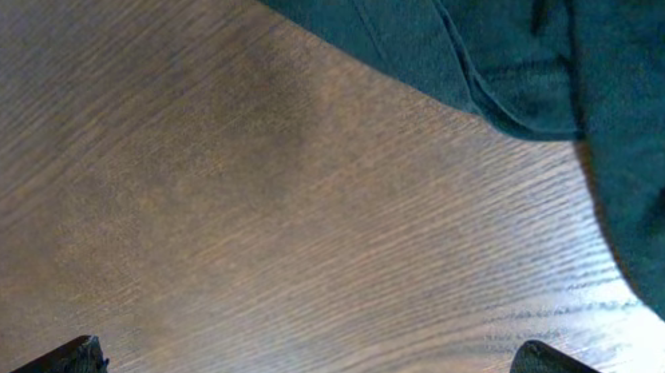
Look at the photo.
How far back from the lens is pixel [287, 131], in millimeters? Reply in plain English. Its depth is about 187 millimetres.
Find the dark garment and give the pixel. [633, 96]
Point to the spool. I can't see the spool here.
